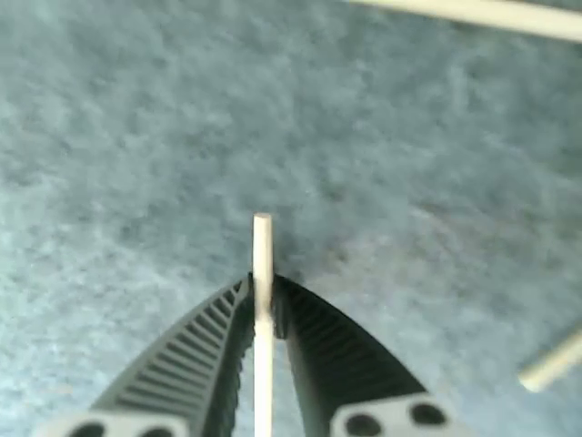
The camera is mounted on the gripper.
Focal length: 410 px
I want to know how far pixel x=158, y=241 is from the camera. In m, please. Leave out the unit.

0.118

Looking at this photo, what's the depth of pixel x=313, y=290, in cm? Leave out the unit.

13.0

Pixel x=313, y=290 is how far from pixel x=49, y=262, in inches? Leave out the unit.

3.1

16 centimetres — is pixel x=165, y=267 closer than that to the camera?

Yes

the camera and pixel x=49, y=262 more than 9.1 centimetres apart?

Yes

